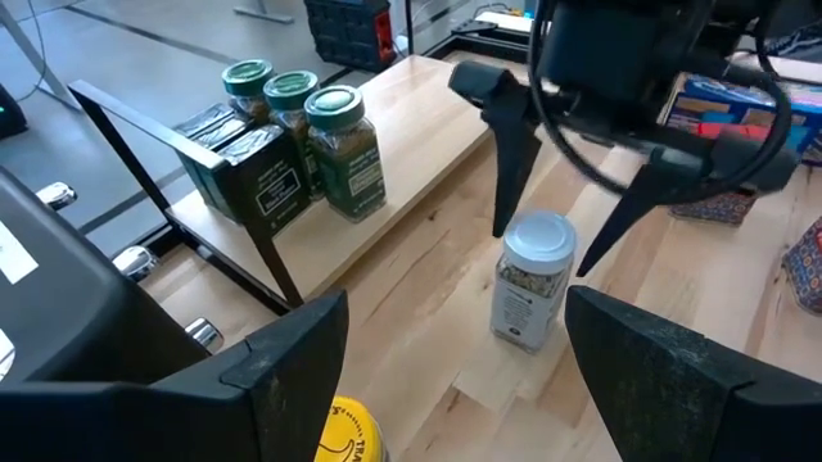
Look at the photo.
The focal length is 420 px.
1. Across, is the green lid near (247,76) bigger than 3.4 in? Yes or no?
no
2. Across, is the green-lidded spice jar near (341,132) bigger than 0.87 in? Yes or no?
yes
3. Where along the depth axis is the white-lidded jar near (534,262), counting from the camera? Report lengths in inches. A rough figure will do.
10 in
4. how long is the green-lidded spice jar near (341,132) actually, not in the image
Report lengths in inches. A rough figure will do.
4 in
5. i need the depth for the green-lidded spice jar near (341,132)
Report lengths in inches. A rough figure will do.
12 in
